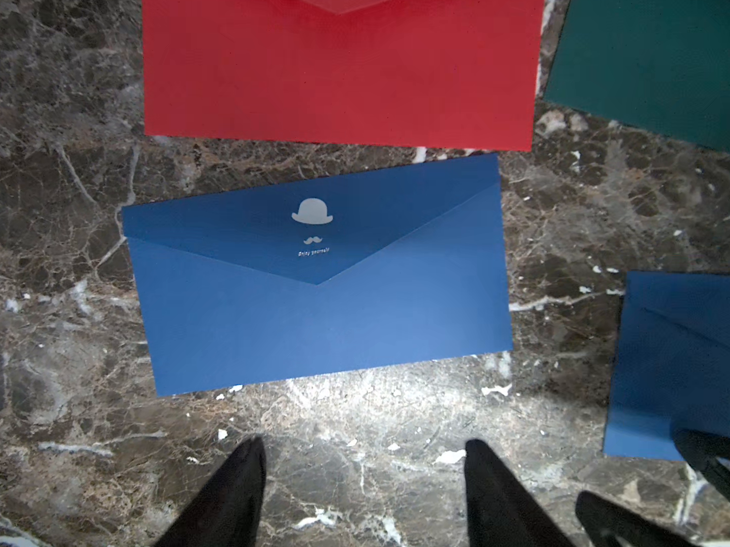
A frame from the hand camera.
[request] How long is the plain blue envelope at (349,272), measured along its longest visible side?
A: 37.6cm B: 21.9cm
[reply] B
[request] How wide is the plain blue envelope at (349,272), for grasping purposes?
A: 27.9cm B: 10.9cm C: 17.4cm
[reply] B
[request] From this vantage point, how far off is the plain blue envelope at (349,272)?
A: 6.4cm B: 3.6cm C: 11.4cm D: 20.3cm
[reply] D
